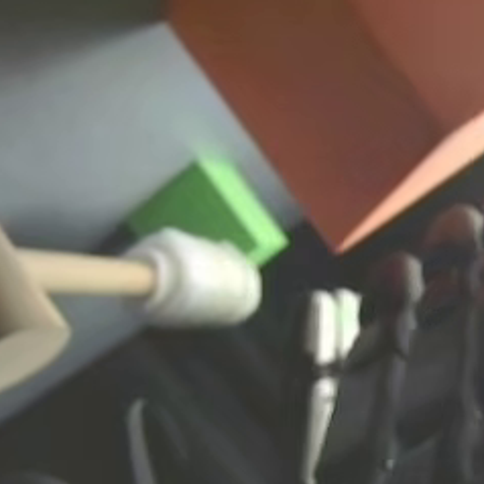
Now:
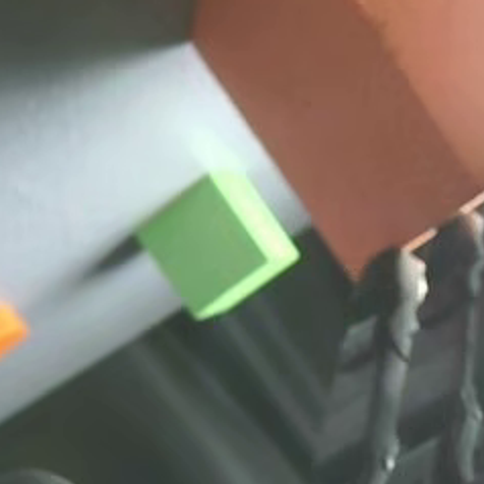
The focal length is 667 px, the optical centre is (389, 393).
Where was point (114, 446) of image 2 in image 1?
[114, 445]
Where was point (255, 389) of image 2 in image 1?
[251, 386]
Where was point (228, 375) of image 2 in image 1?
[225, 373]
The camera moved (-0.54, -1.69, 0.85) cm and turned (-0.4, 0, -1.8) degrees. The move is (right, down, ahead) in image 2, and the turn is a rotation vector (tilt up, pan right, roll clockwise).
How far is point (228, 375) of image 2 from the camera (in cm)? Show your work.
Same point in image 1: (225, 373)
Lens distortion: small
Corrected for the turn = (225, 373) rotated by (0.4, 0, 1.8) degrees = (226, 363)
Parallax in y = 363 - 375 = -12 px
Pixels from centre = 363 - 393 = -30 px
Depth = (focal length × move down - pixels from centre × move ahead) / parallax = (667 × (-1.69) - (-30) × 0.85) / (-12) = (-1127.23 - (-25.5)) / (-12) = -1101.73 / (-12) = 91.8 cm
